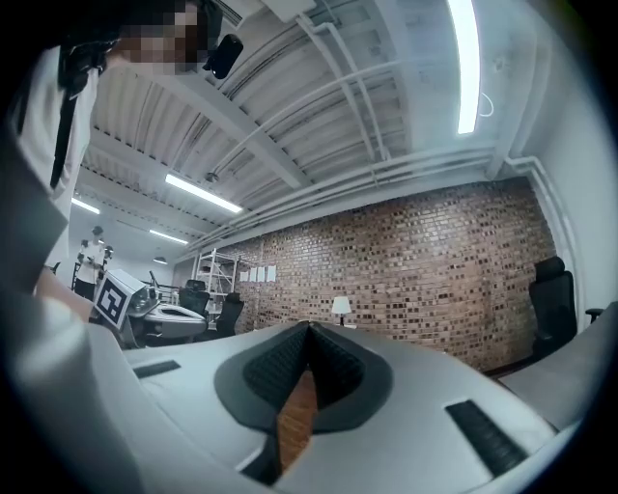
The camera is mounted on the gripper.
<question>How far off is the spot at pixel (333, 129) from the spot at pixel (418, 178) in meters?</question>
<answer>Roughly 1.29 m.</answer>
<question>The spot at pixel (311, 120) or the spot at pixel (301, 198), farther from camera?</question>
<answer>The more distant is the spot at pixel (301, 198).</answer>
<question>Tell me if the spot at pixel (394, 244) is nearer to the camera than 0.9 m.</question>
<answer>No.</answer>
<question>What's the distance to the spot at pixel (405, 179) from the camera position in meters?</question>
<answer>It's roughly 1.68 m from the lens.</answer>
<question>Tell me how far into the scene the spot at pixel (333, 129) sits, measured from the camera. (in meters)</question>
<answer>The spot at pixel (333, 129) sits about 1.39 m away.</answer>
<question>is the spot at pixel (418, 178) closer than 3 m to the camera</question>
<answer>Yes.</answer>
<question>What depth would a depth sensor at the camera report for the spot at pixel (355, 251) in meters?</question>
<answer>I'd estimate 1.83 m.</answer>
